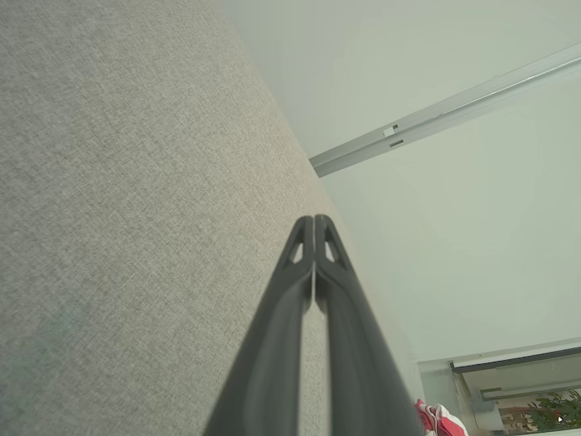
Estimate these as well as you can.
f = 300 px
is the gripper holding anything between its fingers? no, nothing
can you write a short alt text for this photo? a dark two-fingered gripper over a plain grey textured surface, with pale panels and a bit of red and white in the corner.
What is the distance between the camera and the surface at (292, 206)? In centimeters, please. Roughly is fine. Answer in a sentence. The camera is 34 cm from the surface at (292, 206).
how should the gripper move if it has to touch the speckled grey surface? slowly and gently, without scraping it
